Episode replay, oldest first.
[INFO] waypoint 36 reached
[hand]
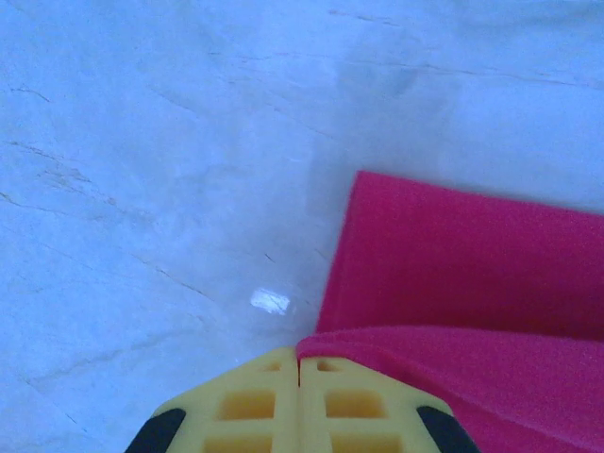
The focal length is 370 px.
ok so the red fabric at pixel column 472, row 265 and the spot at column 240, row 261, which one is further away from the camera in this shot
The spot at column 240, row 261
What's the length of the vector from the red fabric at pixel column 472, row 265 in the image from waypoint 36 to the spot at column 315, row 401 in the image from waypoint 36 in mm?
103 millimeters
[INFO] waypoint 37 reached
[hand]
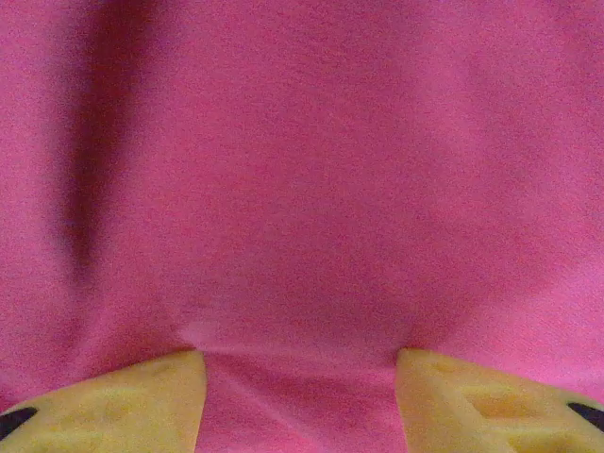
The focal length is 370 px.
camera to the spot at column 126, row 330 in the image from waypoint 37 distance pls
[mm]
88 millimeters
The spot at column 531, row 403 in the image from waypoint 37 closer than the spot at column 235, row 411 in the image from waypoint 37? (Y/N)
Y
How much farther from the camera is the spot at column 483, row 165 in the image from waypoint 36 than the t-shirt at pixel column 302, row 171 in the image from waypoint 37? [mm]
57 millimeters
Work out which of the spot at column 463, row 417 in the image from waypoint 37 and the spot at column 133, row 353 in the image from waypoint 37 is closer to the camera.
The spot at column 463, row 417 in the image from waypoint 37
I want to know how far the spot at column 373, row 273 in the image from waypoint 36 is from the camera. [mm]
154 millimeters
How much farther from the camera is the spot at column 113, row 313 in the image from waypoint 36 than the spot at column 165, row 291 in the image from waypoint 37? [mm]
107 millimeters
